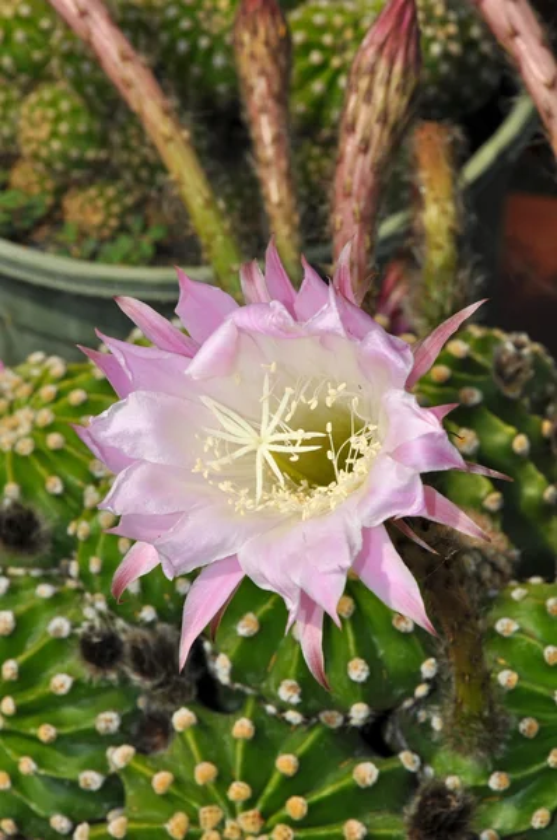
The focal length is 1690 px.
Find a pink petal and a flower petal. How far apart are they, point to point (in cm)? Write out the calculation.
Pink petal: pixel (151, 429), depth ≈ 38.8 cm
Flower petal: pixel (315, 566), depth ≈ 37.3 cm
Gap across the image ≈ 4.8 cm
Depth gap = 38.8 - 37.3 = 1.5 cm
Distance = √(gap across the image² + depth gap²) = √(4.8² + 1.5²) = 5.0 cm
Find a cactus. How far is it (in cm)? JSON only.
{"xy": [347, 655], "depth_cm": 44.5}
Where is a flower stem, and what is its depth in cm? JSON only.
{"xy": [458, 643], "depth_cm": 42.7}
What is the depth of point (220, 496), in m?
0.399
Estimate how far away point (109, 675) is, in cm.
48.0
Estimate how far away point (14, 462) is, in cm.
51.5
